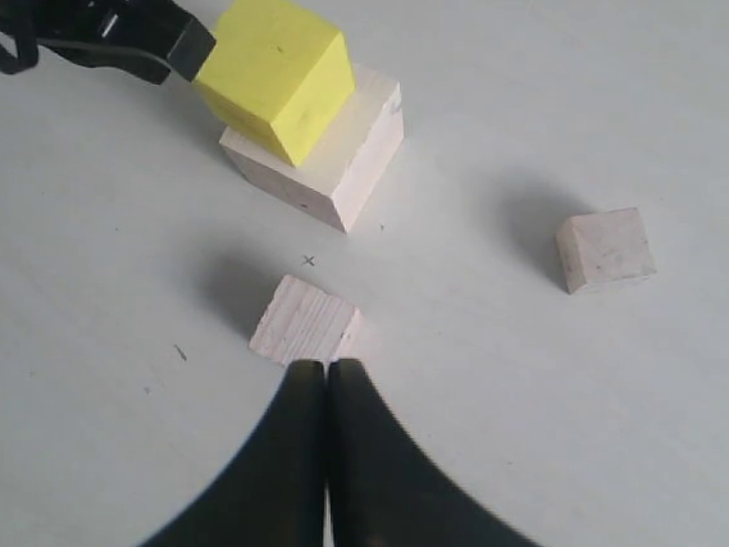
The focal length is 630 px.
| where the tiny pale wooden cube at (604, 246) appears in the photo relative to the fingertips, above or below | Above |
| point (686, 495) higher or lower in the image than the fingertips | Lower |
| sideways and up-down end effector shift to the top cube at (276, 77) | Left 2.0 cm, up 3.7 cm |
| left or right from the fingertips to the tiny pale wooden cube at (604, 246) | Right |
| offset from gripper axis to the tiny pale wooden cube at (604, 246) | Right 16.4 cm, down 6.0 cm |
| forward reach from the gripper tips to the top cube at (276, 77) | 21.4 cm |
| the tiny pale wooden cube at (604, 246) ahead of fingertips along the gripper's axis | 23.3 cm |
